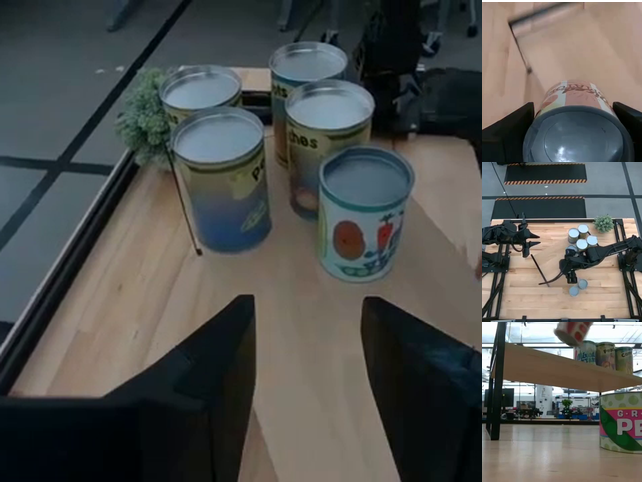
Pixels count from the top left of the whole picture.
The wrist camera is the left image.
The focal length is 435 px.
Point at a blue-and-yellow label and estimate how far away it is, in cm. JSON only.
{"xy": [224, 181], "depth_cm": 30.4}
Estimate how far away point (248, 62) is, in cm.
284.1
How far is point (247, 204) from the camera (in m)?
0.330
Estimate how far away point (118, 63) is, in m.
2.917
